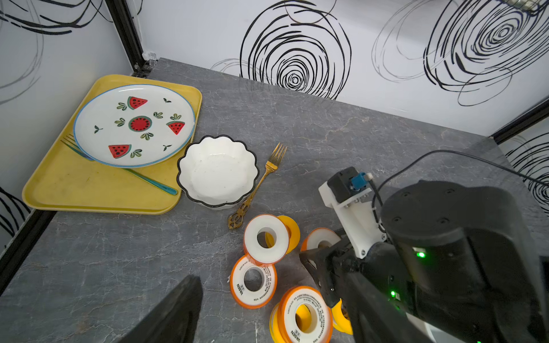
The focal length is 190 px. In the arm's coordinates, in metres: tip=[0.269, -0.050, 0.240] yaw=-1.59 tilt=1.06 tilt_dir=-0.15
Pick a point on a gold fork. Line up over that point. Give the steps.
Gold fork: pixel (235, 219)
Where the gripper would land: (239, 297)
Error right in the picture ≈ -0.017 m
Error up in the picture ≈ 0.113 m
Picture right, in the arm's axes = (cos(yaw), sin(yaw)) = (cos(-1.59), sin(-1.59)) = (-0.019, -1.000)
Picture up, in the arm's axes = (-sin(yaw), cos(yaw)) = (1.000, -0.019)
Move = error right * picture right + error up * picture up = -0.017 * (-0.019, -1.000) + 0.113 * (1.000, -0.019) = (0.113, 0.015) m
Goal = tip + move = (0.269, -0.050) + (0.113, 0.015) = (0.382, -0.035) m
Distance to move = sqrt(0.113^2 + 0.015^2) = 0.114 m
Lined up to begin with (within 0.02 m)? 0.114 >= 0.02, so no
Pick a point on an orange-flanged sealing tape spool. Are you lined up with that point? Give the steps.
Orange-flanged sealing tape spool: pixel (250, 299)
Where the gripper would land: (239, 297)
Error right in the picture ≈ 0.015 m
Error up in the picture ≈ -0.002 m
Picture right, in the arm's axes = (cos(yaw), sin(yaw)) = (cos(-1.59), sin(-1.59)) = (-0.019, -1.000)
Picture up, in the arm's axes = (-sin(yaw), cos(yaw)) = (1.000, -0.019)
Move = error right * picture right + error up * picture up = 0.015 * (-0.019, -1.000) + (-0.002) * (1.000, -0.019) = (-0.002, -0.015) m
Goal = tip + move = (0.269, -0.050) + (-0.002, -0.015) = (0.267, -0.065) m
Distance to move = sqrt((-0.002)^2 + (-0.015)^2) = 0.015 m
Lined up (within 0.02 m)? 0.015 < 0.02, so yes
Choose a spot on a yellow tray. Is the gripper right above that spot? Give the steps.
Yellow tray: pixel (71, 183)
Where the gripper would land: (239, 297)
Error right in the picture ≈ -0.289 m
Error up in the picture ≈ 0.150 m
Picture right, in the arm's axes = (cos(yaw), sin(yaw)) = (cos(-1.59), sin(-1.59)) = (-0.019, -1.000)
Picture up, in the arm's axes = (-sin(yaw), cos(yaw)) = (1.000, -0.019)
Move = error right * picture right + error up * picture up = -0.289 * (-0.019, -1.000) + 0.150 * (1.000, -0.019) = (0.155, 0.286) m
Goal = tip + move = (0.269, -0.050) + (0.155, 0.286) = (0.424, 0.236) m
Distance to move = sqrt(0.155^2 + 0.286^2) = 0.325 m
Lined up (within 0.02 m)? 0.325 >= 0.02, so no
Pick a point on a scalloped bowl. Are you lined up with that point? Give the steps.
Scalloped bowl: pixel (218, 174)
Where the gripper would land: (239, 297)
Error right in the picture ≈ -0.059 m
Error up in the picture ≈ 0.192 m
Picture right, in the arm's axes = (cos(yaw), sin(yaw)) = (cos(-1.59), sin(-1.59)) = (-0.019, -1.000)
Picture up, in the arm's axes = (-sin(yaw), cos(yaw)) = (1.000, -0.019)
Move = error right * picture right + error up * picture up = -0.059 * (-0.019, -1.000) + 0.192 * (1.000, -0.019) = (0.193, 0.055) m
Goal = tip + move = (0.269, -0.050) + (0.193, 0.055) = (0.462, 0.005) m
Distance to move = sqrt(0.193^2 + 0.055^2) = 0.201 m
Lined up (within 0.02 m)? 0.201 >= 0.02, so no
